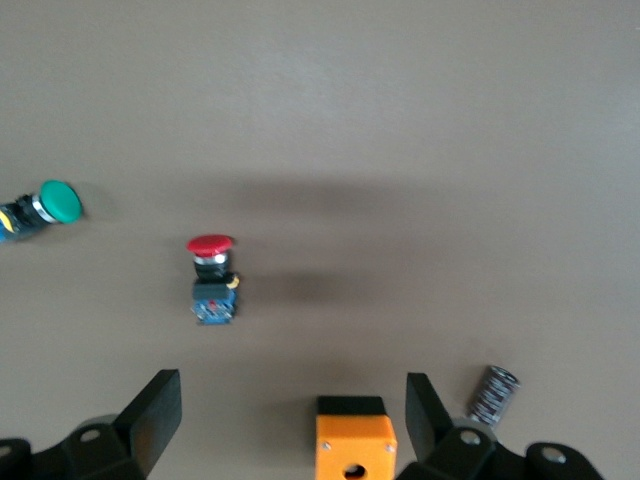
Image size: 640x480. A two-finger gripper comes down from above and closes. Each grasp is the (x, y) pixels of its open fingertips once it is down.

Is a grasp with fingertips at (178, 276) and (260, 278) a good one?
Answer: Yes

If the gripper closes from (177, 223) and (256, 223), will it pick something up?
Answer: No

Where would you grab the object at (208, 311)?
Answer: [[187, 277], [251, 275]]

